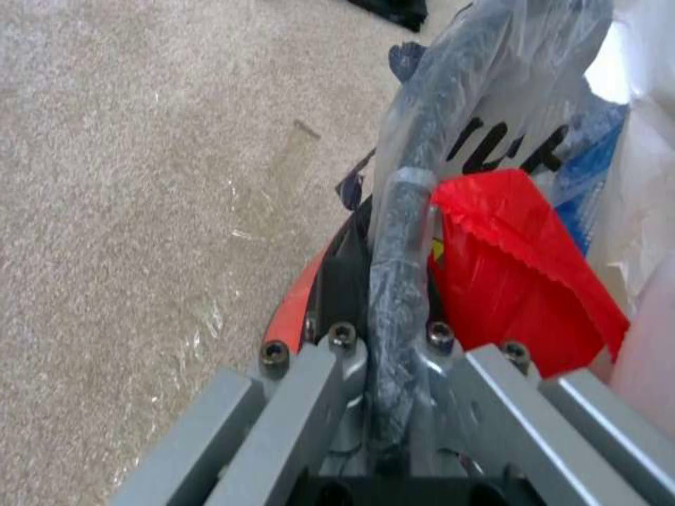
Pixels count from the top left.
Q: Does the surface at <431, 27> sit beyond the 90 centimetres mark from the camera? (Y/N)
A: N
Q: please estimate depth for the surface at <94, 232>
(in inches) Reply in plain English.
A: From the viewpoint of this photo, the surface at <94, 232> is 14.2 inches away.
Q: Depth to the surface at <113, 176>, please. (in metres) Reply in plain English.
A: The surface at <113, 176> lies at roughly 0.389 metres from the camera.
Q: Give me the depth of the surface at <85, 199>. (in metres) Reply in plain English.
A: Looking through the camera, the surface at <85, 199> is about 0.369 metres away.
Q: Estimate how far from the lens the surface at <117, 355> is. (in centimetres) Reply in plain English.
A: Looking through the camera, the surface at <117, 355> is about 32.6 centimetres away.
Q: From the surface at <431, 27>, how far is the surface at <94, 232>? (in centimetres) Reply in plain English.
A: A string stretched from the surface at <431, 27> to the surface at <94, 232> would measure 69.2 centimetres.
